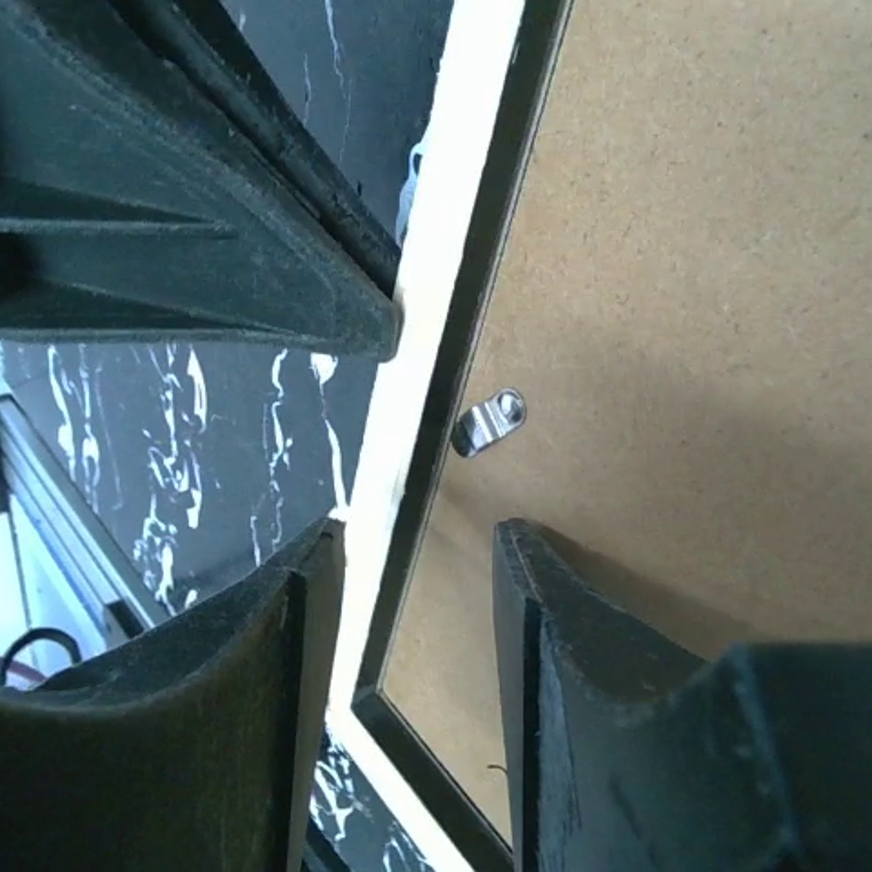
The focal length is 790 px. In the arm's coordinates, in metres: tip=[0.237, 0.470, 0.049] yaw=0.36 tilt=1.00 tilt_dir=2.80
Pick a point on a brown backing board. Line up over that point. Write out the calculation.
Brown backing board: pixel (852, 335)
Spot straight below the gripper: (475, 516)
Offset right in the picture ~ 0.069 m
Offset up in the picture ~ 0.046 m
Picture right, in the arm's axes = (cos(yaw), sin(yaw)) = (cos(0.36), sin(0.36)) = (0.936, 0.352)
Picture up, in the arm's axes = (-sin(yaw), cos(yaw)) = (-0.352, 0.936)
Move = offset right * picture right + offset up * picture up = 0.069 * (0.936, 0.352) + 0.046 * (-0.352, 0.936) = (0.048, 0.067) m
New position = tip + move = (0.237, 0.470) + (0.048, 0.067) = (0.285, 0.537) m
Distance to move = sqrt(0.048**2 + 0.067**2) = 0.082 m
Lined up before moving (within 0.02 m)? 0.082 >= 0.02, so no
